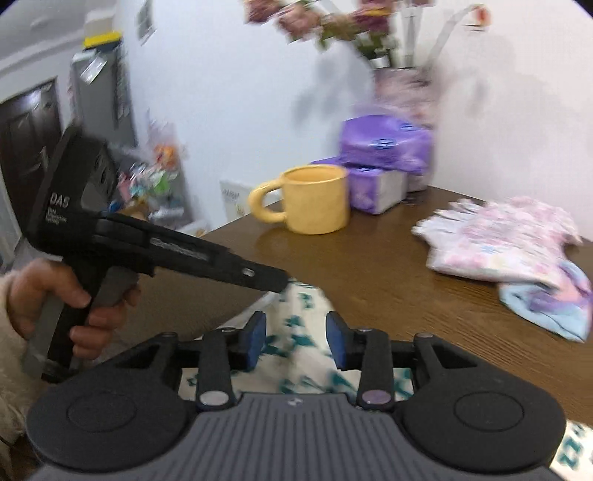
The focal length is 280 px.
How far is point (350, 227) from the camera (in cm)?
39.6
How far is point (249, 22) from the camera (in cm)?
41.4
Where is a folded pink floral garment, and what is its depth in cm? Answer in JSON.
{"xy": [497, 240], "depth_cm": 25.4}
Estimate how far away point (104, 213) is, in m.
0.12
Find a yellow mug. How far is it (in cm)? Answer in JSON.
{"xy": [315, 200], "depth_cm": 36.0}
